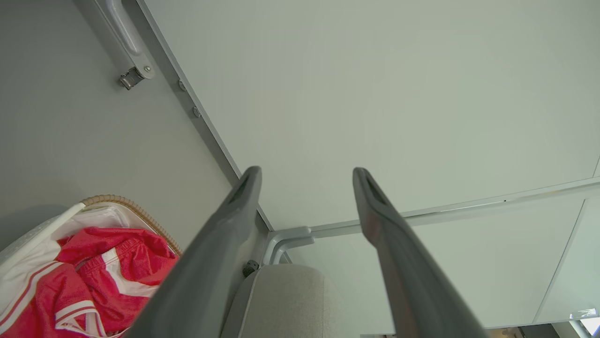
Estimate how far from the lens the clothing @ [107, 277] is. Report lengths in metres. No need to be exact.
The depth is 0.33 metres.
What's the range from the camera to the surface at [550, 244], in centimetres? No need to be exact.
I'd estimate 85 centimetres.
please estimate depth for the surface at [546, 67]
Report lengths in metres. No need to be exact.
Depth: 0.52 metres.
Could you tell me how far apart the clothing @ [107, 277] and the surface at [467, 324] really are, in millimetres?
Straight line: 454 millimetres.
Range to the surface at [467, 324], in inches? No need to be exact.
I'd say 2 inches.
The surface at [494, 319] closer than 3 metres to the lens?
Yep.
